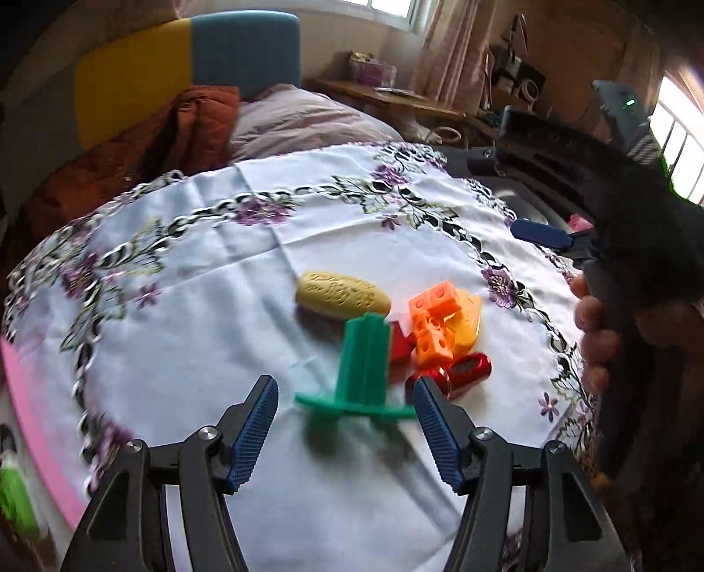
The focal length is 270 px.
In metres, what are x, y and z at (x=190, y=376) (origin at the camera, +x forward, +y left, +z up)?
(0.164, 0.109, -0.049)

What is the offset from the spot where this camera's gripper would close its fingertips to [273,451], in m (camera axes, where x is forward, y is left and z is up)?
(0.017, 0.045, -0.055)

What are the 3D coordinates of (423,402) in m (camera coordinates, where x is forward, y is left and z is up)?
(0.103, -0.032, -0.039)

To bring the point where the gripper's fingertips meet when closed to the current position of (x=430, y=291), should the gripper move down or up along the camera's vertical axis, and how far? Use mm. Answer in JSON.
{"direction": "up", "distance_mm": 48}

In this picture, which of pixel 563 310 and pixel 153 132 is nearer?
pixel 563 310

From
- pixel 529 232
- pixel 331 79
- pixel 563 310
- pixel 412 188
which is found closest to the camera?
pixel 529 232

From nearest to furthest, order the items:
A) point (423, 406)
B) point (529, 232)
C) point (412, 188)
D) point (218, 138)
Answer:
point (423, 406)
point (529, 232)
point (412, 188)
point (218, 138)

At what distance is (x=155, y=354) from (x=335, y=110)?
608 mm

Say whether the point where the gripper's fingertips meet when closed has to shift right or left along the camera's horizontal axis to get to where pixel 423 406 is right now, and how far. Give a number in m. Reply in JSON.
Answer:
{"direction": "right", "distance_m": 0.032}

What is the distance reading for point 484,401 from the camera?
0.614 feet

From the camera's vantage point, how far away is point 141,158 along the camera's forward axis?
0.379 metres

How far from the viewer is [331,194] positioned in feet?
1.054

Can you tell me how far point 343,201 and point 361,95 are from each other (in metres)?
0.756

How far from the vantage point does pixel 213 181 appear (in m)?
0.306

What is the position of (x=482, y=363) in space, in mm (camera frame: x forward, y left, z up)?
(183, -103, -43)

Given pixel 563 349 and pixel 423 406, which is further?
pixel 563 349

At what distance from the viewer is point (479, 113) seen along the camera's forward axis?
3.906 feet

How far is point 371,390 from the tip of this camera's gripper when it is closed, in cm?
2.3

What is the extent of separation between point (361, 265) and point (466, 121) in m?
1.662

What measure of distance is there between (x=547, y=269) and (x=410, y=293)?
0.255m

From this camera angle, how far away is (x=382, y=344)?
150 millimetres

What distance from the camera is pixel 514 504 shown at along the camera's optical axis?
134 mm

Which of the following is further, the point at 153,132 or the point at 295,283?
the point at 153,132

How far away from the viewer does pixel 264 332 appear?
0.197m

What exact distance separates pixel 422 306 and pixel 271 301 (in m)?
0.122

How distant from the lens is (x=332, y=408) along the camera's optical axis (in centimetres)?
13.9

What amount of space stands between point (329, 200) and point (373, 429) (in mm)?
259
